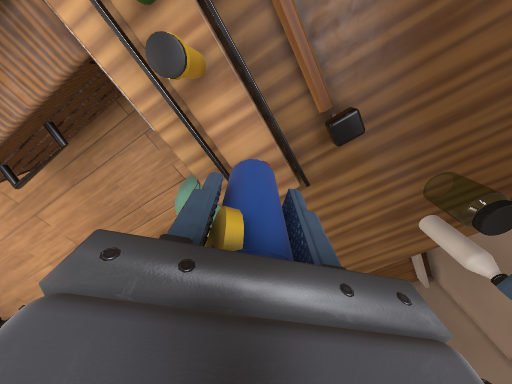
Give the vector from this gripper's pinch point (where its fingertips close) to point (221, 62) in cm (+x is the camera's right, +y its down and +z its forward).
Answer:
(-6.0, -23.3, 19.8)

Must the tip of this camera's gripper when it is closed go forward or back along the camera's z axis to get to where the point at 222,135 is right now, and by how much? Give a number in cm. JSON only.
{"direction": "forward", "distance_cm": 26.1}

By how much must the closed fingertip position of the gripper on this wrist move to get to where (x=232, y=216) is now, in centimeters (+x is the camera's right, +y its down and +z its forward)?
(-0.9, 1.1, -6.5)

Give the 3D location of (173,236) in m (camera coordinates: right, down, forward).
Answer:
(-0.032, 0.017, 0.076)

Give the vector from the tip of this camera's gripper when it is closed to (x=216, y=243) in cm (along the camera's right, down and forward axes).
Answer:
(-1.6, 2.4, -6.3)

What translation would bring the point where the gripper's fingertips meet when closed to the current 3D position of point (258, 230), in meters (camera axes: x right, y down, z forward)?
(0.003, 0.018, -0.062)

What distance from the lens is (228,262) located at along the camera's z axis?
0.06m

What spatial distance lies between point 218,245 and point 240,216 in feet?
0.05

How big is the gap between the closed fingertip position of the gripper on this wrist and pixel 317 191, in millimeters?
403

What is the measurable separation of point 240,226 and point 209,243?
0.108 ft

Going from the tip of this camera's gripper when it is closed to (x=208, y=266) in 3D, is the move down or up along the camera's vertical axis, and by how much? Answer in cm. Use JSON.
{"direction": "down", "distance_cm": 2.2}

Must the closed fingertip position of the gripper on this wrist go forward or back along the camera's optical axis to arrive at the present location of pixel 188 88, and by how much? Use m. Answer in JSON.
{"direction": "forward", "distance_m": 0.217}

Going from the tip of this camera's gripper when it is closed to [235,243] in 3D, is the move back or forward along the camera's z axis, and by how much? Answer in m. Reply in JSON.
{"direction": "back", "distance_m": 0.074}

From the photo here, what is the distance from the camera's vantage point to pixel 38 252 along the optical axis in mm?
1783

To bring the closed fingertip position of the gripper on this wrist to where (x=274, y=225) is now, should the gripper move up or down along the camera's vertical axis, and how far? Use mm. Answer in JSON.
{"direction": "down", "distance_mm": 17}

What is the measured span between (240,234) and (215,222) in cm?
3.1

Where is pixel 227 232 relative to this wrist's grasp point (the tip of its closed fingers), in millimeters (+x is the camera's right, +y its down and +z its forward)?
(-10, 17, -73)

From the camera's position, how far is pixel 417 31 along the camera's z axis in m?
0.36

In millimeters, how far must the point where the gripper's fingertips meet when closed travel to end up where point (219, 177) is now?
30

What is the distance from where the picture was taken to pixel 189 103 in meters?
0.38
